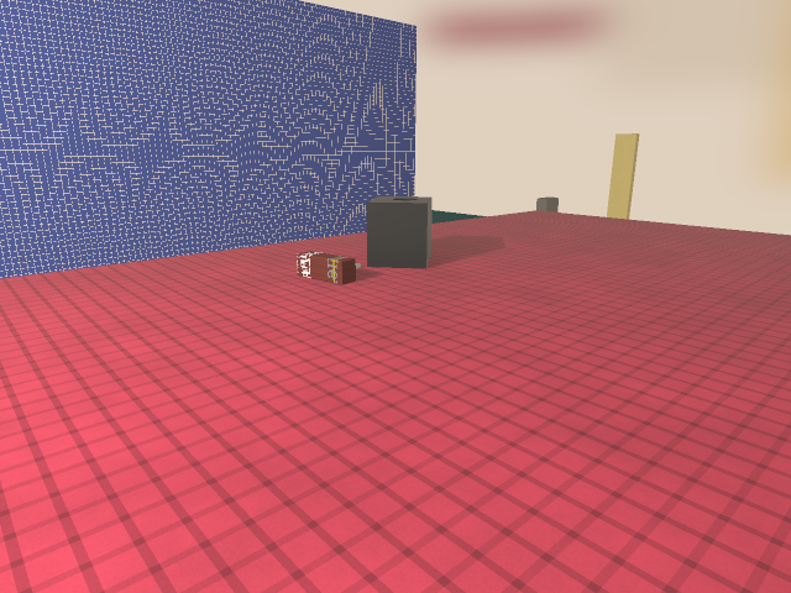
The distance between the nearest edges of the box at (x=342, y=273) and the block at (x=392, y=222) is 0.05 meters.
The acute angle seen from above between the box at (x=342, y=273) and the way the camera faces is 52°.
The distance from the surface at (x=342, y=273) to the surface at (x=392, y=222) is 0.08 meters.
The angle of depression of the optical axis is 16°.
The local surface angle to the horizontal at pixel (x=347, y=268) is 90°.
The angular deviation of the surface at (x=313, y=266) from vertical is 0°.
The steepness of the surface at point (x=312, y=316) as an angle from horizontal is 0°.
